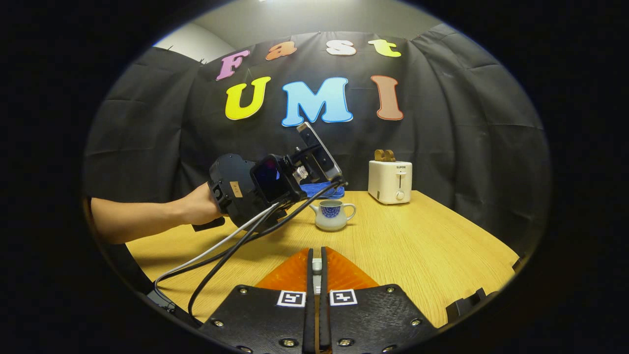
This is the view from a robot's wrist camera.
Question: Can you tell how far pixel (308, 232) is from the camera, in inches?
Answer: 13.4

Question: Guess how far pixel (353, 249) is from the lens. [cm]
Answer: 26.2

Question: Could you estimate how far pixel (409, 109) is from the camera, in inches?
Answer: 25.0

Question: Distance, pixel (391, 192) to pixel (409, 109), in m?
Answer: 0.547

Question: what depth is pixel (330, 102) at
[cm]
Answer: 67.5

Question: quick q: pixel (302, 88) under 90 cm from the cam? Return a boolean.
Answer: true

